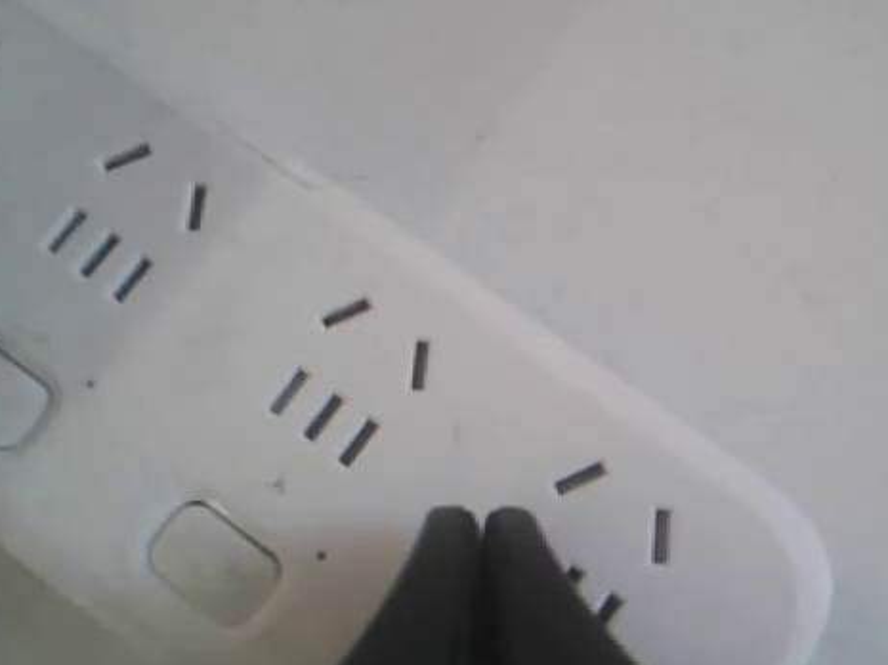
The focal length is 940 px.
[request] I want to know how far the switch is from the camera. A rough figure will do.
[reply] Roughly 13 cm.
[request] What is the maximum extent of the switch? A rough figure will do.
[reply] Roughly 2 cm.
